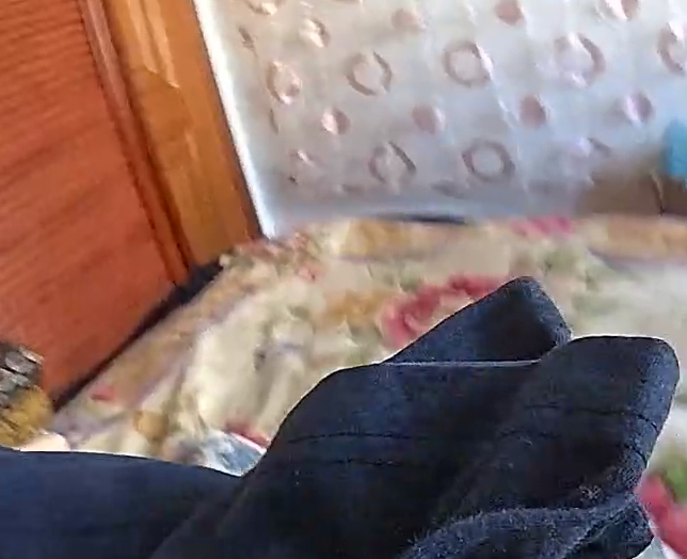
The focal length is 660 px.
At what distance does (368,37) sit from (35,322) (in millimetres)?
1024

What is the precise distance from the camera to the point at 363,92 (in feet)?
5.535

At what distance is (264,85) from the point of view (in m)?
1.794

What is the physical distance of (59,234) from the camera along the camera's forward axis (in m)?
1.286

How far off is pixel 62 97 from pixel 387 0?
0.789m

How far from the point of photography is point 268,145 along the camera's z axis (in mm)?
1884

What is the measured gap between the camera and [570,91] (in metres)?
1.439

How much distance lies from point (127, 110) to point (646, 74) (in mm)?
1191

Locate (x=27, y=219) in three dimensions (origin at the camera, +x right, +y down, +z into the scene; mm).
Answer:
(-633, -148, 1218)

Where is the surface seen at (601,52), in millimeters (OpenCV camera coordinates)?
(551, -539, 1361)

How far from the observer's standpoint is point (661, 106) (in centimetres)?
134.1

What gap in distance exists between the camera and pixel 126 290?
1.446 m

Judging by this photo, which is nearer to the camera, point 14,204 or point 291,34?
point 14,204

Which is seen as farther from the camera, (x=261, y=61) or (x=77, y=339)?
(x=261, y=61)

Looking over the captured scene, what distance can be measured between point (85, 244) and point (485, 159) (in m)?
0.961

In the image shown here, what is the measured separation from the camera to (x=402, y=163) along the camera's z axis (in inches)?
68.09

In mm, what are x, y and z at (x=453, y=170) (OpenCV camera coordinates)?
(274, -285, 1672)

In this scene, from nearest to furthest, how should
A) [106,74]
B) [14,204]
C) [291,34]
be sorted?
[14,204], [106,74], [291,34]

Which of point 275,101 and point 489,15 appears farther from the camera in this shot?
point 275,101

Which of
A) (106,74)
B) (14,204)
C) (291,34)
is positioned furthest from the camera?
(291,34)

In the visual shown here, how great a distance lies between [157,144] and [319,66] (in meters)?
0.460

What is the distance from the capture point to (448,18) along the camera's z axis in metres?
1.497

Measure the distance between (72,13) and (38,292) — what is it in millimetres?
610
